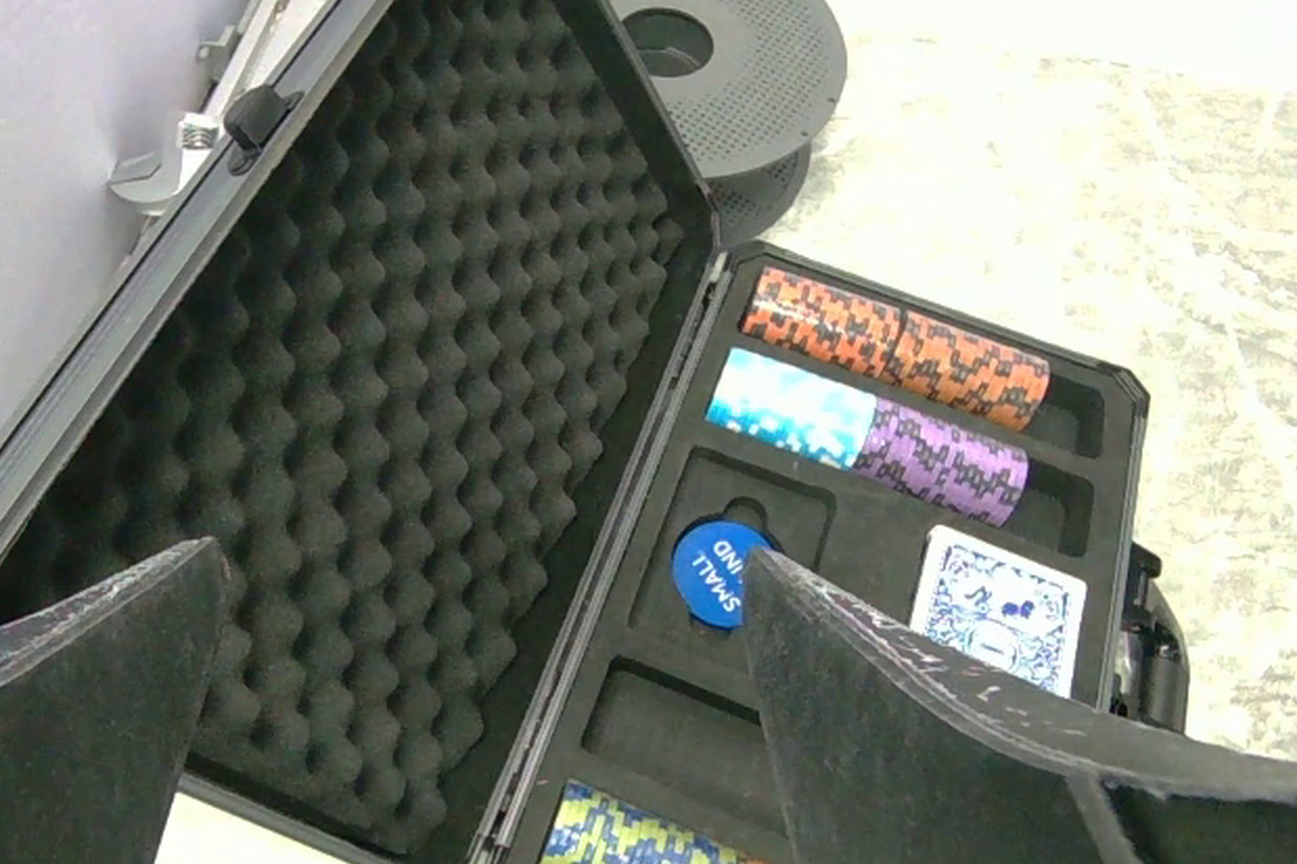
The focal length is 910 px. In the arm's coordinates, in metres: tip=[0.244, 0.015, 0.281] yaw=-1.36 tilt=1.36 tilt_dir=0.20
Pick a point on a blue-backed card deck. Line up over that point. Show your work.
Blue-backed card deck: at (996, 605)
Where the gripper would land: (471, 764)
Error right in the image ≈ 0.213 m
Error up in the image ≈ 0.064 m
Image right, in the arm's axes = (cos(yaw), sin(yaw)) = (cos(-1.36), sin(-1.36)) = (0.209, -0.978)
Image up, in the arm's axes = (-sin(yaw), cos(yaw)) = (0.978, 0.209)
Move = error right × image right + error up × image up = 0.213 × (0.209, -0.978) + 0.064 × (0.978, 0.209) = (0.107, -0.195) m
Goal = tip + move = (0.244, 0.015) + (0.107, -0.195) = (0.351, -0.180) m
Length of the move = √(0.107² + (-0.195)²) = 0.222 m
Lined up before moving (within 0.02 m)? 0.222 ≥ 0.02, so no
